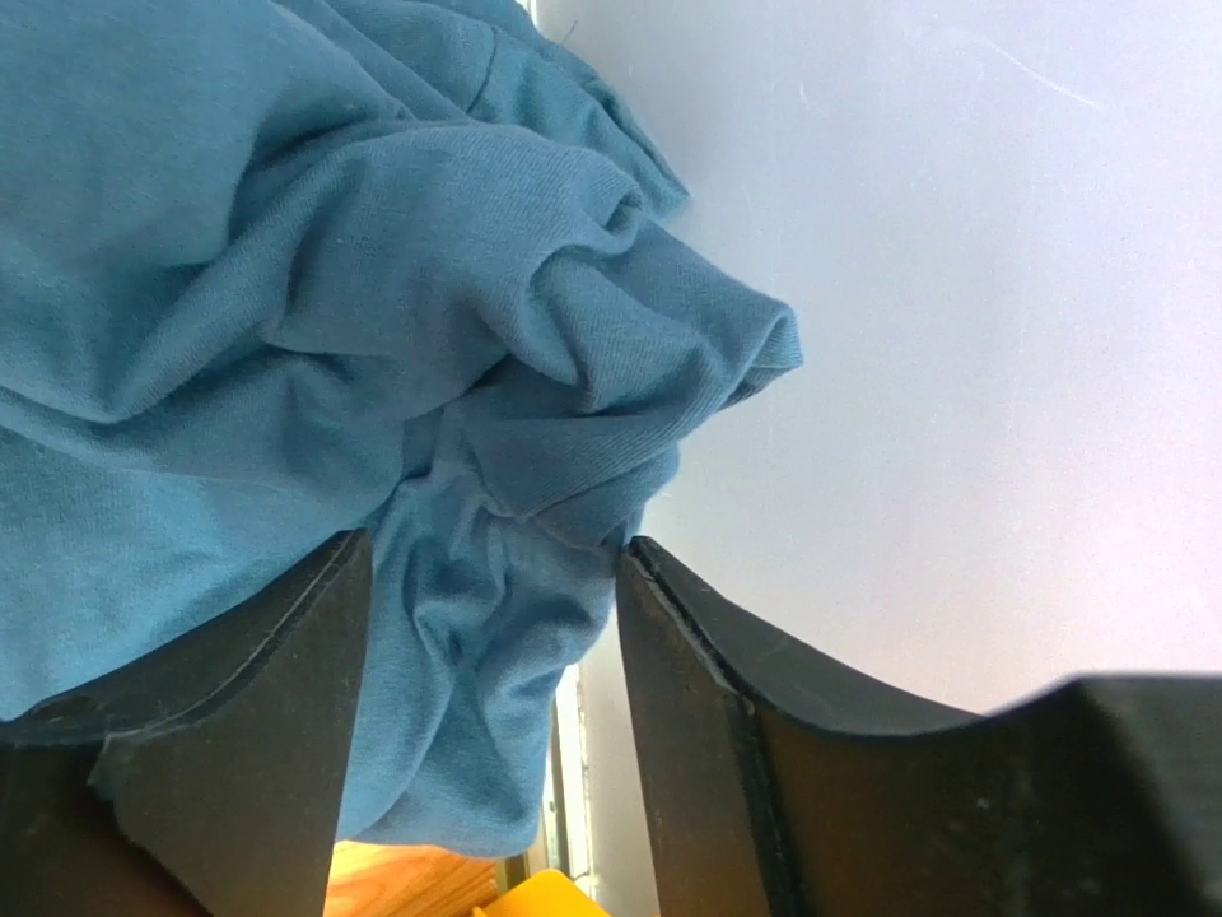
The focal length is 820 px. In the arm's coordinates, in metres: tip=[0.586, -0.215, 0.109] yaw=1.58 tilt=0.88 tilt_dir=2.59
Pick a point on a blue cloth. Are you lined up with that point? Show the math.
Blue cloth: pixel (168, 248)
Spot straight below the gripper: (402, 510)
Offset right in the picture ≈ -0.045 m
Offset up in the picture ≈ 0.054 m
Picture right, in the arm's axes = (cos(yaw), sin(yaw)) = (cos(1.58), sin(1.58)) = (-0.009, 1.000)
Picture up, in the arm's axes = (-sin(yaw), cos(yaw)) = (-1.000, -0.009)
Move = offset right × picture right + offset up × picture up = -0.045 × (-0.009, 1.000) + 0.054 × (-1.000, -0.009) = (-0.054, -0.045) m
Target = tip + move = (0.586, -0.215) + (-0.054, -0.045) = (0.532, -0.260) m
Length of the move = √((-0.054)² + (-0.045)²) = 0.070 m
Lined up (within 0.02 m)? 0.070 ≥ 0.02, so no
